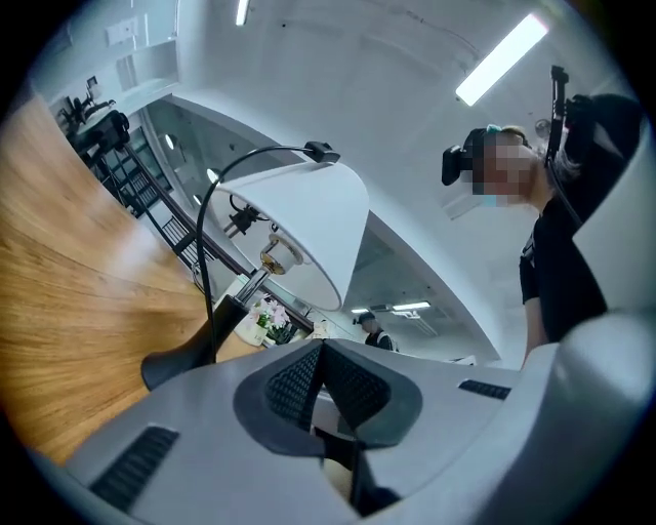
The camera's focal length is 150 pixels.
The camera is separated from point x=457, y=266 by 197.7cm.
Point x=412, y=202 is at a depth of 192.8cm.
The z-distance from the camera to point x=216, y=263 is 72.1cm.
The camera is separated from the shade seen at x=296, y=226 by 10.7cm.
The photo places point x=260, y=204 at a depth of 9.8cm.
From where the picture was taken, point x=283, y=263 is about 18.5cm away.
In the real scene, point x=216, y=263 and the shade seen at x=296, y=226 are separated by 83.3cm, point to point.
